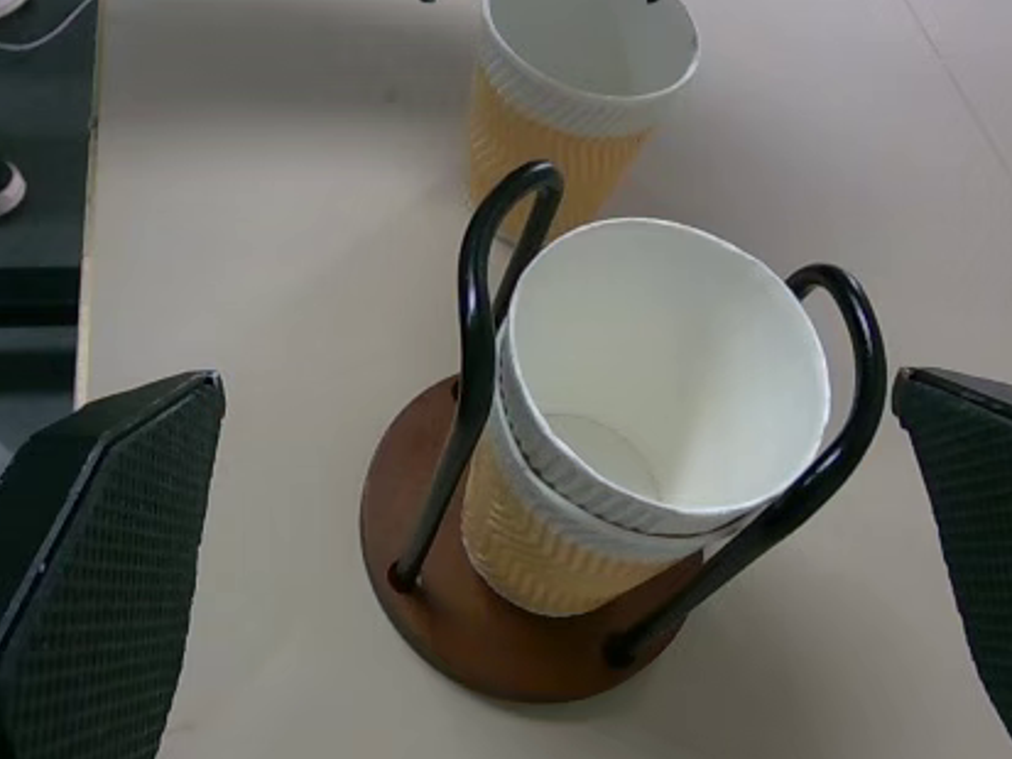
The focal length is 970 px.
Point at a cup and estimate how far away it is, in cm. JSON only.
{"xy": [581, 64], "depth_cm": 33.9}
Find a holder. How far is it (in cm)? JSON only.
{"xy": [515, 654], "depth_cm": 26.9}
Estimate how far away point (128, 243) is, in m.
0.323
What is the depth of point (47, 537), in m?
0.068
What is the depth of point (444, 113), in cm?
38.8
